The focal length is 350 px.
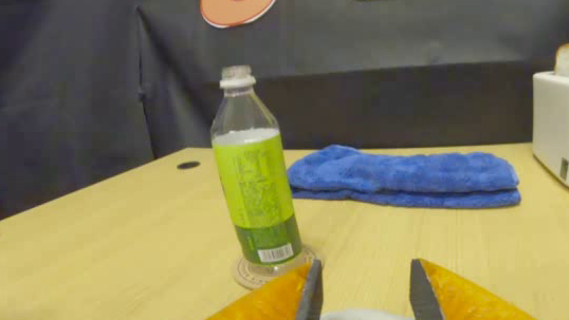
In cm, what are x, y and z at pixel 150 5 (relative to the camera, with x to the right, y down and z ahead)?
(-45.5, -51.5, 90.5)

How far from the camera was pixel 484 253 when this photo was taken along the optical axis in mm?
273

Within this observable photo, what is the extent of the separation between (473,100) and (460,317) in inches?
22.61

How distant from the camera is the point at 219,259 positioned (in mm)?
359

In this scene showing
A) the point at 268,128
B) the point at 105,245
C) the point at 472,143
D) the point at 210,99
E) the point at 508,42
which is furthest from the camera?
the point at 210,99

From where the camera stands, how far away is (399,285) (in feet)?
0.866

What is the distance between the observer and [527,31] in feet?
1.437

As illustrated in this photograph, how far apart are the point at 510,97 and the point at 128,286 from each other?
67.2cm

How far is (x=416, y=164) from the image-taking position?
471 mm

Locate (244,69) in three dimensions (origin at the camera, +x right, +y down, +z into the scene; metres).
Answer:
(-0.036, -0.086, 0.280)

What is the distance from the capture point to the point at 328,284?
28.7cm

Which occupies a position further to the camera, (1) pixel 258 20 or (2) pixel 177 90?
(2) pixel 177 90

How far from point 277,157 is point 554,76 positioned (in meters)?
0.429

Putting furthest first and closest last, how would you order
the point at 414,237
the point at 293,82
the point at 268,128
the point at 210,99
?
the point at 210,99
the point at 293,82
the point at 414,237
the point at 268,128

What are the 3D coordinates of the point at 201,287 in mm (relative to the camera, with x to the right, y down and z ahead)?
(-88, 144, 308)

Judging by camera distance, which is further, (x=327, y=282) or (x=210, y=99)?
(x=210, y=99)

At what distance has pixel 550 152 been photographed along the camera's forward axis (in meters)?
0.391

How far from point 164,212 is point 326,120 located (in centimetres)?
40.6

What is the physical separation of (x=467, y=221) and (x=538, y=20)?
433 mm

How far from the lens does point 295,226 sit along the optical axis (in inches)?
12.07

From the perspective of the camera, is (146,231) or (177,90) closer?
(146,231)

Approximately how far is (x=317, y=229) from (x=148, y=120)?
0.795 meters

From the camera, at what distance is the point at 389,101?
2.086 ft
